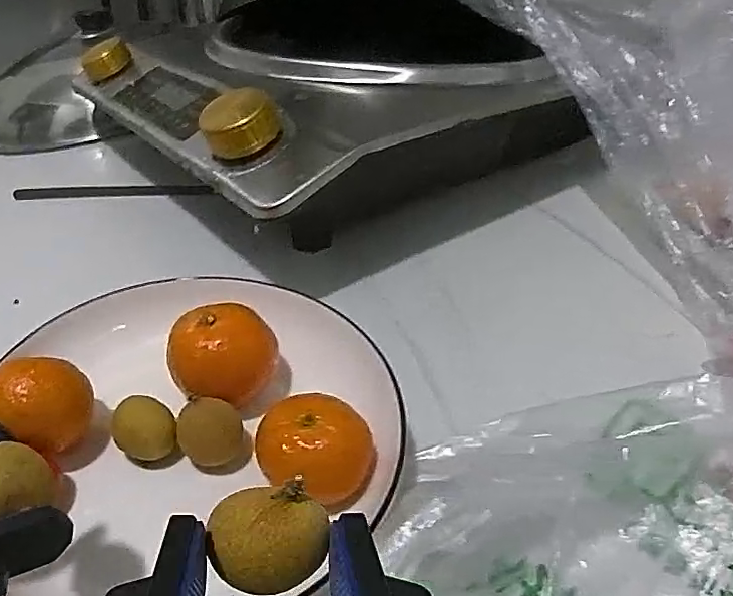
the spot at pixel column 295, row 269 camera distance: 345 mm
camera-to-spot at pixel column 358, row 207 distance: 359 mm
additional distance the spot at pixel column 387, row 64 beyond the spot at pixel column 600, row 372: 74 mm
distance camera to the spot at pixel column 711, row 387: 220 mm
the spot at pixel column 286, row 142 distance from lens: 304 mm
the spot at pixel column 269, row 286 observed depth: 276 mm
